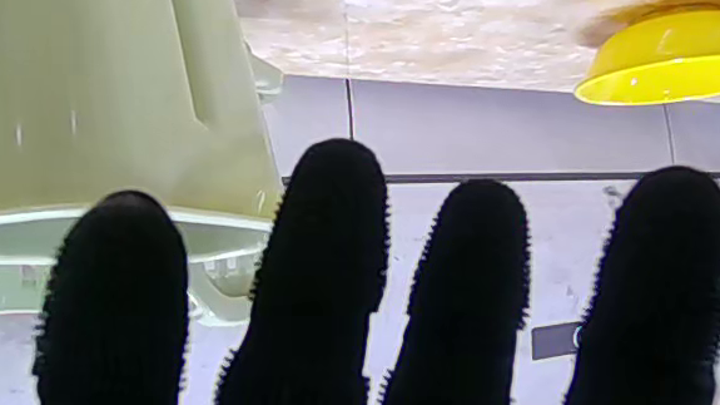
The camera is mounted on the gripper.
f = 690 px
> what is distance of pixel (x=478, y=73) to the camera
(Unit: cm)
66.0 centimetres
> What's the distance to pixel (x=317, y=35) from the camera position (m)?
0.517 metres
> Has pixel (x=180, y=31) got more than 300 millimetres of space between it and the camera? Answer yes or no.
No
